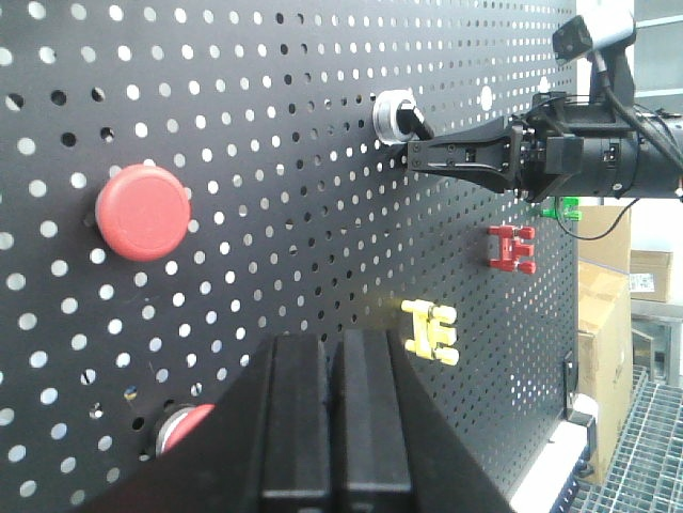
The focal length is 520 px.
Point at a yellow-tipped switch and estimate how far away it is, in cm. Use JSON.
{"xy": [432, 339], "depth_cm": 37.9}
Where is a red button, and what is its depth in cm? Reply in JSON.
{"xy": [143, 203], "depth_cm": 20.9}
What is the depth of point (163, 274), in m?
0.242
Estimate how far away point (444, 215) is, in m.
0.440
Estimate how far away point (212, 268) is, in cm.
26.2
